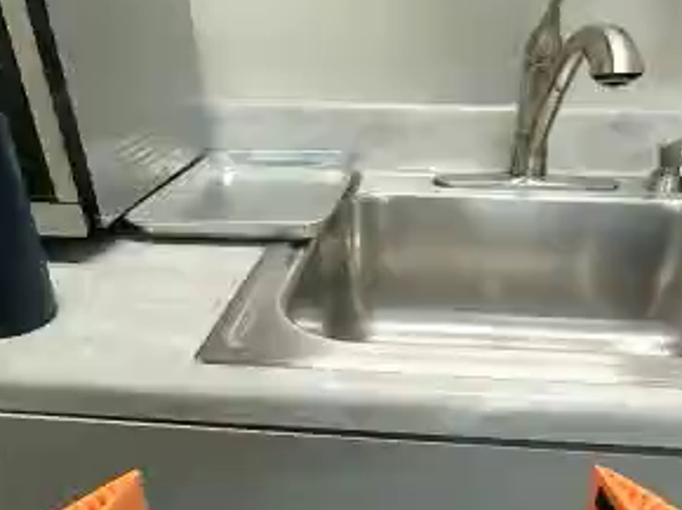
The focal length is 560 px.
farther from viewpoint the spot at pixel [335, 445] vs the sink @ [598, 276]: the sink @ [598, 276]
3D distance between the sink @ [598, 276] and the spot at pixel [335, 445]: 0.559 m
depth to the spot at pixel [142, 172]: 0.700 m
range to the spot at pixel [382, 5]: 0.879 m
deeper of the spot at pixel [377, 410] and the spot at pixel [565, 243]: the spot at pixel [565, 243]
true distance the spot at pixel [591, 309] to the spot at pixel [142, 172]: 0.634 m
